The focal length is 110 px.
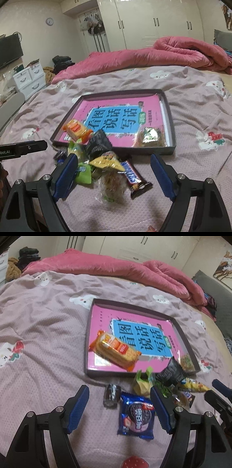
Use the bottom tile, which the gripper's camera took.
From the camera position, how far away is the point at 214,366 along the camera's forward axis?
33.1 cm

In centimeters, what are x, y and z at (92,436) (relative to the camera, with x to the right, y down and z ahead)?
(-3.7, 12.6, 12.8)

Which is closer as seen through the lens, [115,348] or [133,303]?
[115,348]

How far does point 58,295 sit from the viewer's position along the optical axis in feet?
0.95

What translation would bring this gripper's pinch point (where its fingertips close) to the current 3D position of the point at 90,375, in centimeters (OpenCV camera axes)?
(-4.8, -0.5, 4.6)

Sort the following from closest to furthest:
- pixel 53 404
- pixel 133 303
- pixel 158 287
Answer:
pixel 53 404 < pixel 133 303 < pixel 158 287

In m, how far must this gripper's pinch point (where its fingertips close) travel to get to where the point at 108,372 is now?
0.05

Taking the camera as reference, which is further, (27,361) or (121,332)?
(121,332)

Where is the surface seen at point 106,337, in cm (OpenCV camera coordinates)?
(-1.8, -2.8, 21.6)

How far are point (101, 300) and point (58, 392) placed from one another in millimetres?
265

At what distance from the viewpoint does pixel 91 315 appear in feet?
0.88

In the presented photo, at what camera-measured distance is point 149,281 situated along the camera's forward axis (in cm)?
62.3

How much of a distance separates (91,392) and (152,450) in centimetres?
15.7

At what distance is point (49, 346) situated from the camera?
0.647 ft

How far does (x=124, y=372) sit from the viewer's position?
0.18m

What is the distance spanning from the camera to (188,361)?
24.3 centimetres

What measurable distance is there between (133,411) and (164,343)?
0.22 meters

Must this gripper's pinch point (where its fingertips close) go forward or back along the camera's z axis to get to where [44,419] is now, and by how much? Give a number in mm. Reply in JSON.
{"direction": "back", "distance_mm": 68}

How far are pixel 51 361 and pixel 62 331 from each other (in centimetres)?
8.4

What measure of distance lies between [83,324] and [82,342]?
5.5 cm

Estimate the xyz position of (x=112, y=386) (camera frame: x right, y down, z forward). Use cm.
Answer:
(-0.6, 5.5, 17.2)

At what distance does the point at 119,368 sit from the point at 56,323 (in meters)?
0.18

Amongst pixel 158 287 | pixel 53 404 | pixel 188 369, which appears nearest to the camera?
pixel 53 404

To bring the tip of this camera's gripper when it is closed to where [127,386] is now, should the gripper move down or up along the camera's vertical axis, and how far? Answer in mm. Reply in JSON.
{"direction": "down", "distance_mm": 20}

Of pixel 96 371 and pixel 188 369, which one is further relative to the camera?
pixel 188 369

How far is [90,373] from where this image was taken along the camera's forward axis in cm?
17.1

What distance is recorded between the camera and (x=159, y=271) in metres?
0.74
